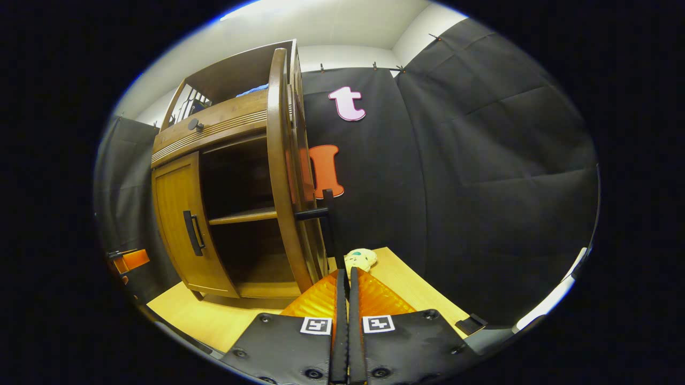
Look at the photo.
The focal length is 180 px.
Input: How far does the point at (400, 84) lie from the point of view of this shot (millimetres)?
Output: 979 mm
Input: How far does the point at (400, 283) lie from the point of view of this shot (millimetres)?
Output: 545 mm
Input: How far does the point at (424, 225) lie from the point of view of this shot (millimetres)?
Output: 988 mm
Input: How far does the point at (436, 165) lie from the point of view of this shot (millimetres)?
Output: 855 mm
